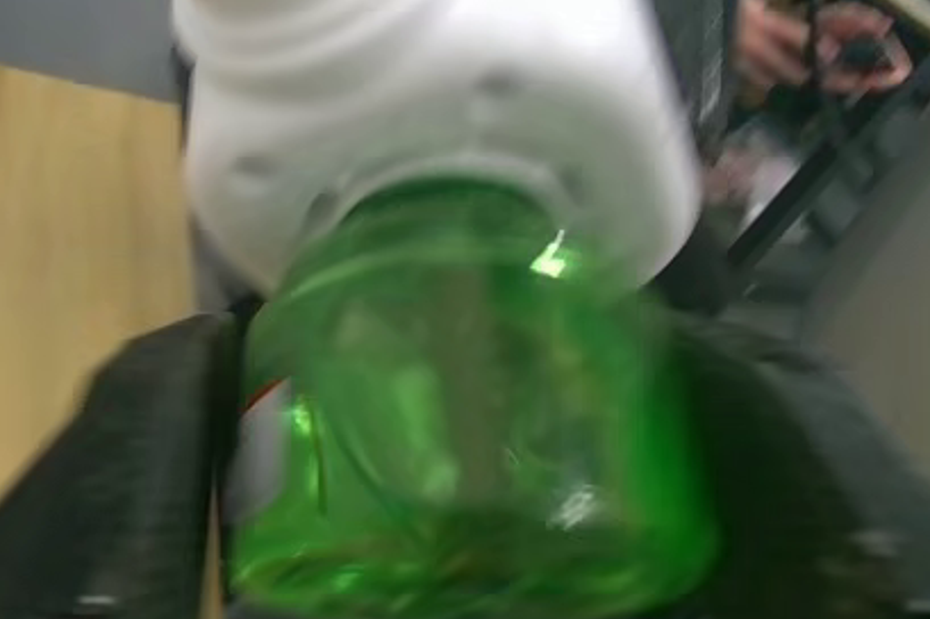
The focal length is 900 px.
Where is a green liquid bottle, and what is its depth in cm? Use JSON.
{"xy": [465, 428], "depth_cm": 7.3}
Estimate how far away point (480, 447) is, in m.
0.072
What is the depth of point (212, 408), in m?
0.080
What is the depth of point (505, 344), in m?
0.076
